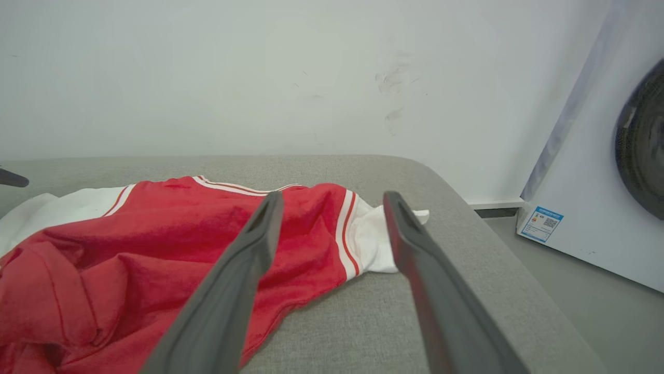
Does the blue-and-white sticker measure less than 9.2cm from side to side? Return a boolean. True
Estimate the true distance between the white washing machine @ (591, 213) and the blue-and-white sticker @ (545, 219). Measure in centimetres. 10.8cm
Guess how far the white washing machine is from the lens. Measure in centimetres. 66.5cm
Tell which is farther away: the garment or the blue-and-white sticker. The blue-and-white sticker
